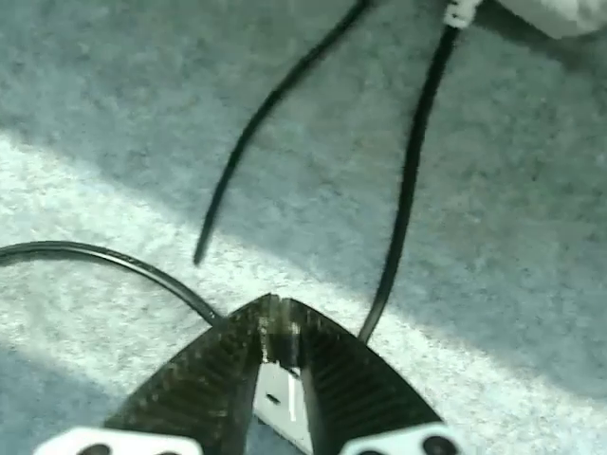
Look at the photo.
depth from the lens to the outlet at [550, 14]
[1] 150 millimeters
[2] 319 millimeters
1
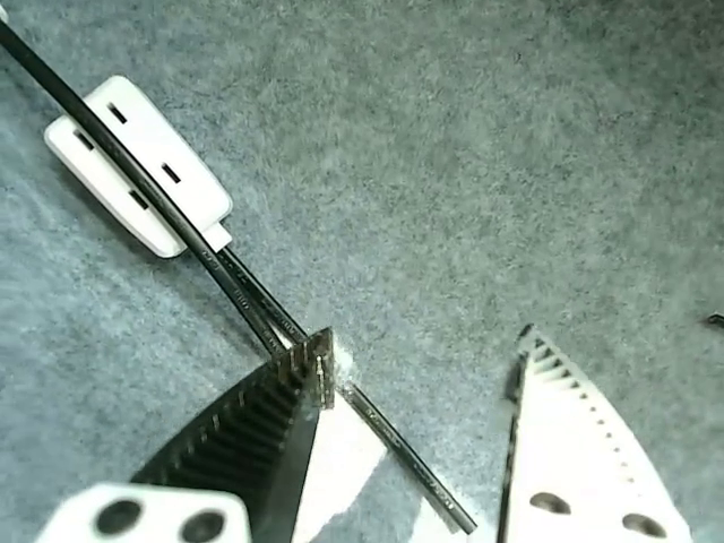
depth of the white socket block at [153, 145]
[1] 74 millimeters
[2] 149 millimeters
2
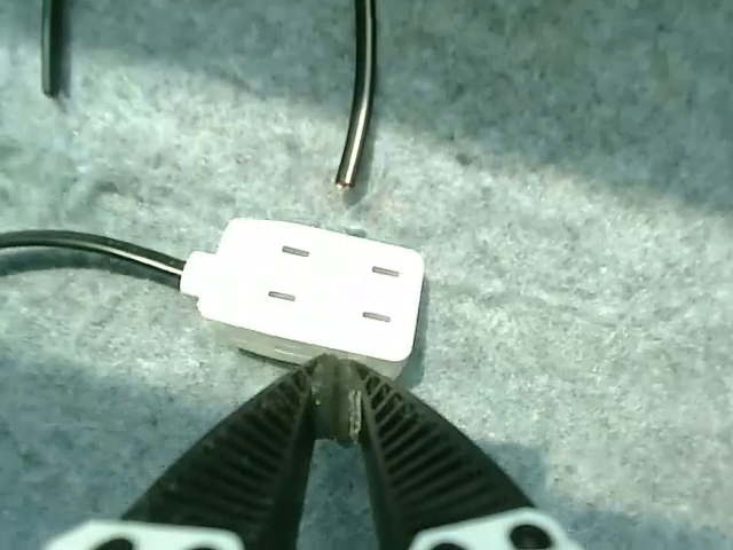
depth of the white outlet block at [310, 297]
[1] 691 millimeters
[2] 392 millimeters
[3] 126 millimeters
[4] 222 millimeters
3
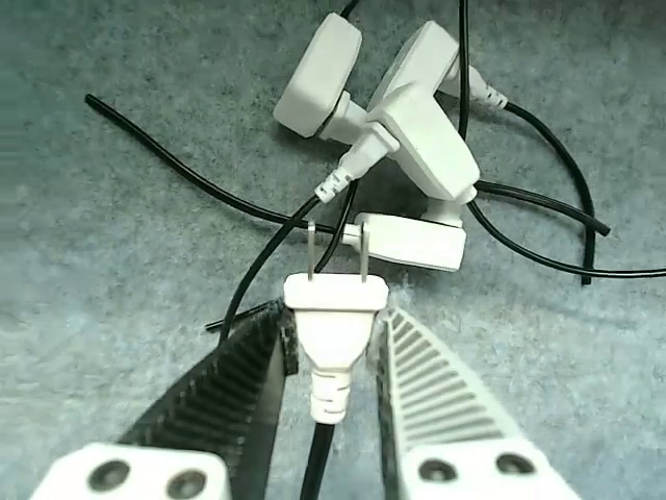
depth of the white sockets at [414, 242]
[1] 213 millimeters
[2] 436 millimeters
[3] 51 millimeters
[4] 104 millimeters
1
